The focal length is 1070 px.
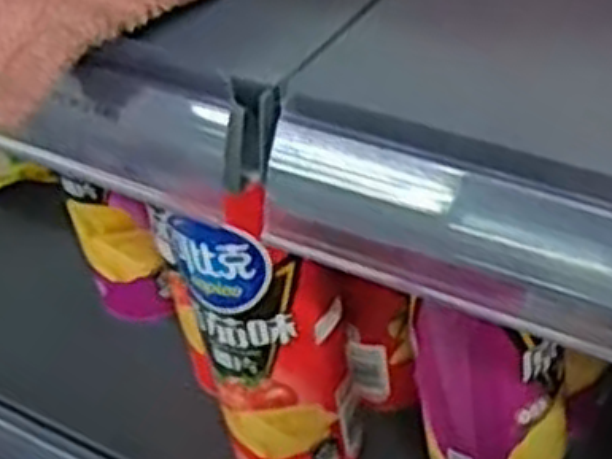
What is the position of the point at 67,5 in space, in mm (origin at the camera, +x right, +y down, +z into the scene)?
(-74, -70, 344)

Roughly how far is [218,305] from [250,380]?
4.7 cm

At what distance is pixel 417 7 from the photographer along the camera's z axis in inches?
14.22

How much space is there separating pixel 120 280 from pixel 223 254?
22.2cm

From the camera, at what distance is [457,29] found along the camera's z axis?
0.356 meters

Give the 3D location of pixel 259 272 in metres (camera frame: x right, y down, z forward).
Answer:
(-0.018, 0.017, 0.447)

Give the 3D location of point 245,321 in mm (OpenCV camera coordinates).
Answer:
(-25, 39, 469)

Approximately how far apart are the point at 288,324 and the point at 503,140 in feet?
0.549

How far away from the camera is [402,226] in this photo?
338 millimetres

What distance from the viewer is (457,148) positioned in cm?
33.3

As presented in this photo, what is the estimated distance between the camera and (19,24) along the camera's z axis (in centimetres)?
34.5

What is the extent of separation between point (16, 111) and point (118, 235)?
0.277 meters

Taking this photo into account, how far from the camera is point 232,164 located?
34.7 cm

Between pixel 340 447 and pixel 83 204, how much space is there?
20.0 cm

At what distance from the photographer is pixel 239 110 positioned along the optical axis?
0.339m

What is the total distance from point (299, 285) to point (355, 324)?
0.293 feet

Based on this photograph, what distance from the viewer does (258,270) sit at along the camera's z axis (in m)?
0.447

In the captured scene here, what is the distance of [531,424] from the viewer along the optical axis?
1.493 ft
